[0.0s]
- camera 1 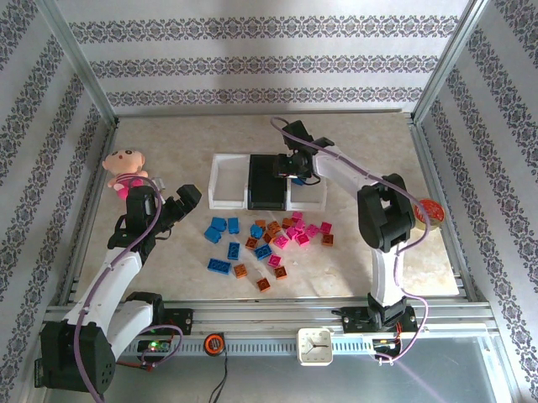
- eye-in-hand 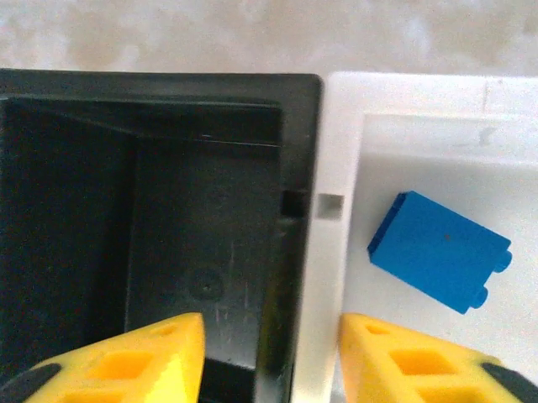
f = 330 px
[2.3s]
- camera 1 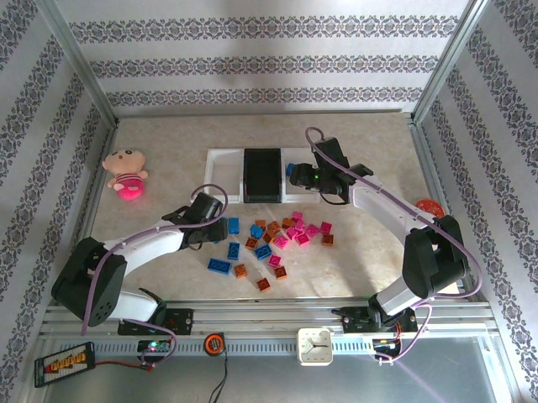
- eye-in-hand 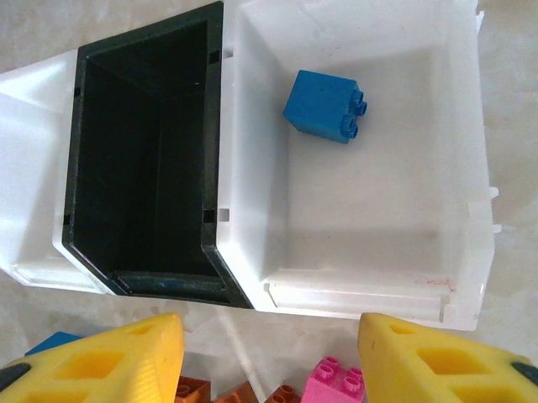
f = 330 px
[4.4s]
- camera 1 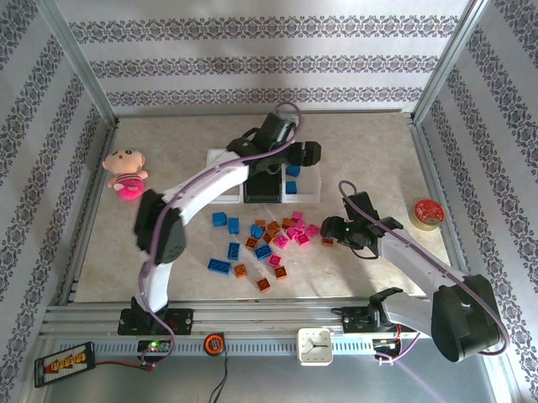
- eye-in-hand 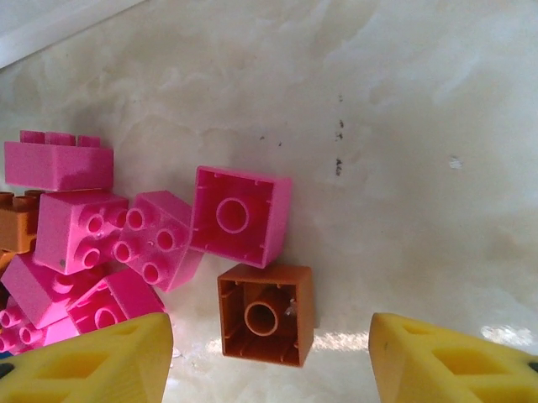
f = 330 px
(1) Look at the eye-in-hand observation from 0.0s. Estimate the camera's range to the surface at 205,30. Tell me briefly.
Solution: The surface at 205,30 sits 177 millimetres from the camera.
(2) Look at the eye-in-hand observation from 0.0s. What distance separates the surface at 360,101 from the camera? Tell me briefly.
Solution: The surface at 360,101 sits 90 millimetres from the camera.
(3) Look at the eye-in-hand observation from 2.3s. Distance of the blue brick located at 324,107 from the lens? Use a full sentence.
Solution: Looking through the camera, the blue brick located at 324,107 is about 201 millimetres away.
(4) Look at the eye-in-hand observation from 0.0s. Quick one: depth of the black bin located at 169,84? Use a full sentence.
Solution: The camera sees the black bin located at 169,84 at a depth of 101 millimetres.
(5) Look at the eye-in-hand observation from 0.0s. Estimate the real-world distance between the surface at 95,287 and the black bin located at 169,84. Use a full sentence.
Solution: The 3D distance between the surface at 95,287 and the black bin located at 169,84 comes to 128 millimetres.
